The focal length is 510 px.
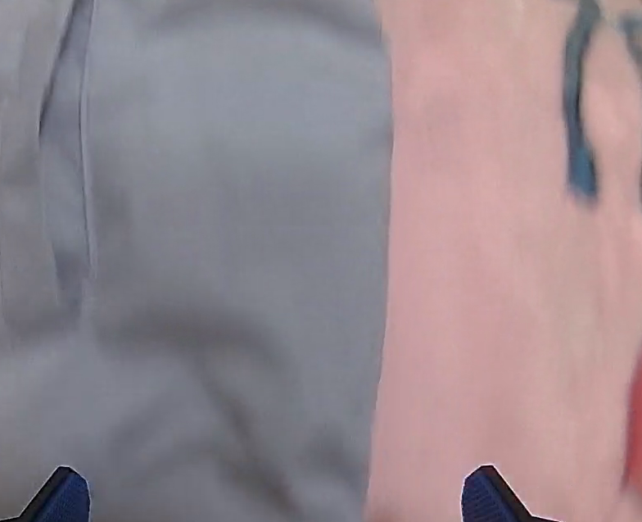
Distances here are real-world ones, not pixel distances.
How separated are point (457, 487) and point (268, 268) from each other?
0.099 metres

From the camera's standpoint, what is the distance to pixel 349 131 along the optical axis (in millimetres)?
158

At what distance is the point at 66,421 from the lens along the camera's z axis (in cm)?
11.9

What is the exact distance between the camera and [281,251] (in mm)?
138

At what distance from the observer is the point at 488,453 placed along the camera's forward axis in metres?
0.161

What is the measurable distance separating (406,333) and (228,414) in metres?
0.071

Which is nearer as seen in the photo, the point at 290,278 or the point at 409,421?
the point at 290,278

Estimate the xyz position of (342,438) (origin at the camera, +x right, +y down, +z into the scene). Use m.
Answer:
(0.006, 0.046, 0.127)

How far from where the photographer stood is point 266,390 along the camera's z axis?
0.410 ft

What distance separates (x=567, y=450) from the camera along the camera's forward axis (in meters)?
0.169

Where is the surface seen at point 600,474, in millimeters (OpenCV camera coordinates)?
(116, 81, 169)

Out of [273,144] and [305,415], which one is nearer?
[305,415]

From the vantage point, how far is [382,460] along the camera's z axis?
0.154m

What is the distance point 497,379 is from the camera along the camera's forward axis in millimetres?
171

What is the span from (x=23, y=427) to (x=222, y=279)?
7.1cm

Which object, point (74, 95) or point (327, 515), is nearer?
point (327, 515)

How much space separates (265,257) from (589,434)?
0.145 metres
